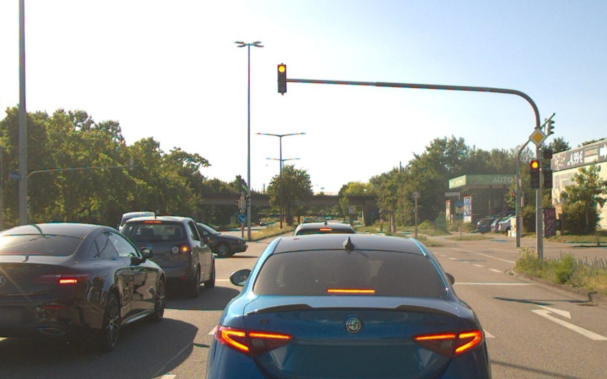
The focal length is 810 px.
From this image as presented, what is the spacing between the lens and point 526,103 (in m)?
24.4

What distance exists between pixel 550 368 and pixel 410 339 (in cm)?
459

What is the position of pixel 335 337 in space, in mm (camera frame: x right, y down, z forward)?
(172, 759, 4326)

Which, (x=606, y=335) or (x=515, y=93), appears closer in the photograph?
(x=606, y=335)

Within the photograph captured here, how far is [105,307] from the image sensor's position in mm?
9261

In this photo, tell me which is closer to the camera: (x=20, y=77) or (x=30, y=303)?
(x=30, y=303)

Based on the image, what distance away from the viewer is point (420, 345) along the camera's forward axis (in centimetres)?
460

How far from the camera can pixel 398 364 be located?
4520mm

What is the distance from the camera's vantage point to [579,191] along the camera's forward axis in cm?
5272

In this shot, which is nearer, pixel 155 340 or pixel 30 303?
pixel 30 303

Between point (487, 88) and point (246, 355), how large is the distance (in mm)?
21268

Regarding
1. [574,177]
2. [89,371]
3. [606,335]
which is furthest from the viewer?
[574,177]

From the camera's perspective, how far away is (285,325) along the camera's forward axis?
4.57 m

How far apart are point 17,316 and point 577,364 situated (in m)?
6.06

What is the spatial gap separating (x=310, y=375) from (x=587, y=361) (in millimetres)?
5475

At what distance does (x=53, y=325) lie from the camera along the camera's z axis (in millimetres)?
8537

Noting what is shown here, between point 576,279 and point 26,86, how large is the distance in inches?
699

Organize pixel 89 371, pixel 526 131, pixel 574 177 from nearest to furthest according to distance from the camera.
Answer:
pixel 89 371
pixel 526 131
pixel 574 177

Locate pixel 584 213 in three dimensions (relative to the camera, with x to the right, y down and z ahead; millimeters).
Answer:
(18994, 1502, 53637)

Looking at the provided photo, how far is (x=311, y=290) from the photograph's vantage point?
465 cm

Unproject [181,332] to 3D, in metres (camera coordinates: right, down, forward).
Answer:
(-1.69, 1.89, 11.25)

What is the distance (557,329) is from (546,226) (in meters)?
45.2

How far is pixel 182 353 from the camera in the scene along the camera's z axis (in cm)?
941
